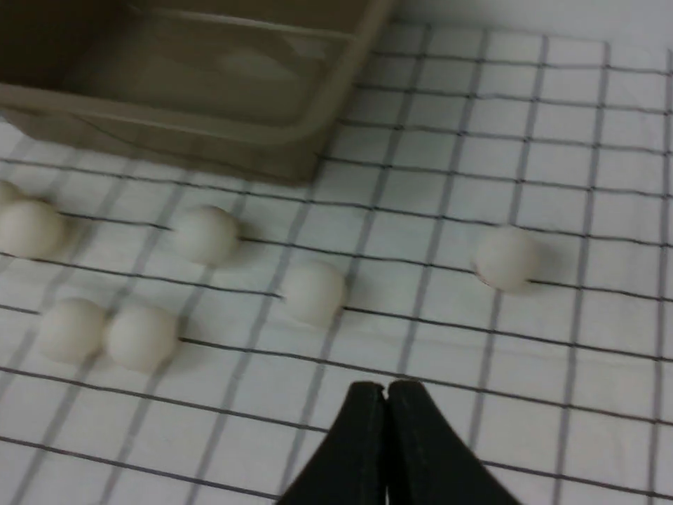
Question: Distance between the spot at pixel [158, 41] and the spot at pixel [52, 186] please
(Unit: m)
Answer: Straight line: 0.127 m.

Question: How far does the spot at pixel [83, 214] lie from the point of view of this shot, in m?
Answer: Looks like 0.398 m.

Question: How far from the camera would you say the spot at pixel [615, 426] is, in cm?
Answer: The spot at pixel [615, 426] sits about 32.2 cm away.

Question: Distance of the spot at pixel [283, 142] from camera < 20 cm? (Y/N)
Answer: N

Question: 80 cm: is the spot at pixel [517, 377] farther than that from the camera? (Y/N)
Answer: N

